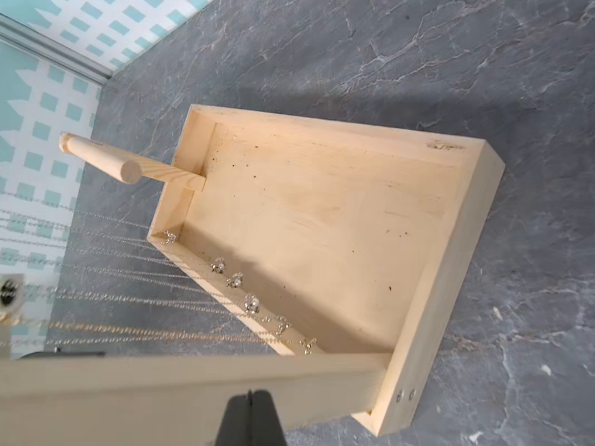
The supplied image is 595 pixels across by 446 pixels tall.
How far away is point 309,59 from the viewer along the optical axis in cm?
35.0

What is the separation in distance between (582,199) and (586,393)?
0.085 m

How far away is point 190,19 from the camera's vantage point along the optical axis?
1.732ft

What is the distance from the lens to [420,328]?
0.670ft

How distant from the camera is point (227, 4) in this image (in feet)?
1.535

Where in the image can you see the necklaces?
(141,330)

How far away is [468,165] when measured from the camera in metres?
0.204

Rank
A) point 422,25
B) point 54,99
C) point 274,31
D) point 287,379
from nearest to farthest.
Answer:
point 287,379 < point 422,25 < point 274,31 < point 54,99

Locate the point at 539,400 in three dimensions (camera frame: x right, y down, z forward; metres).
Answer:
(0.114, 0.080, 0.199)

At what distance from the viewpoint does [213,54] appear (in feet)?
1.530

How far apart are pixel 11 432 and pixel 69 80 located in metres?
0.851

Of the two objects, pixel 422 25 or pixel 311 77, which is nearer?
pixel 422 25

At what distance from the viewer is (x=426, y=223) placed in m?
0.247

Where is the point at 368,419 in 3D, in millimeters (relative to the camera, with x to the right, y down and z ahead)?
(36, 96, 205)

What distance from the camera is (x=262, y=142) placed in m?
0.365

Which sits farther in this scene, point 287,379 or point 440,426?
point 440,426

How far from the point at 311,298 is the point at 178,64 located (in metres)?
0.400

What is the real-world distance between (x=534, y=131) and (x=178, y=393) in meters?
0.223
